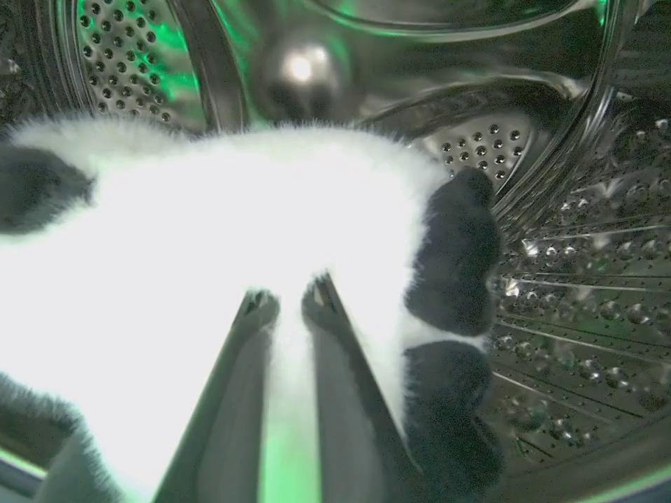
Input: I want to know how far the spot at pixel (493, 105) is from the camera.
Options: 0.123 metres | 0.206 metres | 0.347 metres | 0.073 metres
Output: 0.347 metres
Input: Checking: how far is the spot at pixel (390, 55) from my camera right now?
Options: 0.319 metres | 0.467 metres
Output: 0.319 metres
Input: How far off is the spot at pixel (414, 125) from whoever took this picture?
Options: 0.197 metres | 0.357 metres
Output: 0.357 metres
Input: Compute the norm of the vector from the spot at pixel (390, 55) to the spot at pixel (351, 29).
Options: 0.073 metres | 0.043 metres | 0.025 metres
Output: 0.043 metres
